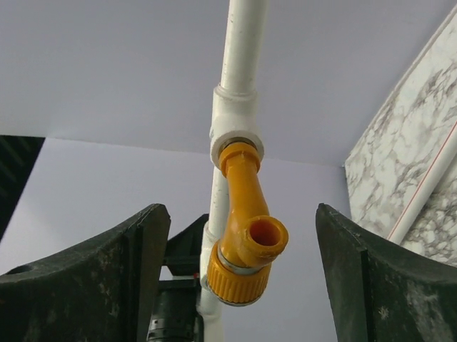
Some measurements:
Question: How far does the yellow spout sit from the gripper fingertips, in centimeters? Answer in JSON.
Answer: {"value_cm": 1.9}

